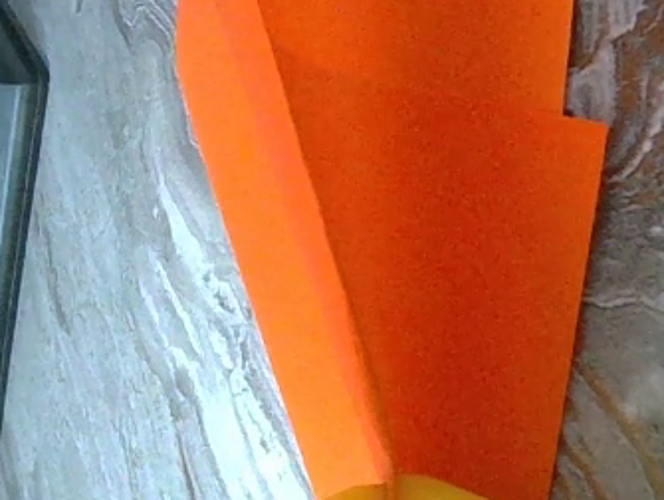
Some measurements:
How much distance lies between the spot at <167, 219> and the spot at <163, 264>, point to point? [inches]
0.4 in
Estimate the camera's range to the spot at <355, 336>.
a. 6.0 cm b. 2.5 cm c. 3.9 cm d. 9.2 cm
d
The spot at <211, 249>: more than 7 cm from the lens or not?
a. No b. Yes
b
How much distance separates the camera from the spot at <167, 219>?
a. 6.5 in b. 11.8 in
a
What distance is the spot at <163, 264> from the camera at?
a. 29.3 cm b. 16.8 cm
b
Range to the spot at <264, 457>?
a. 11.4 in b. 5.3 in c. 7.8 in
b
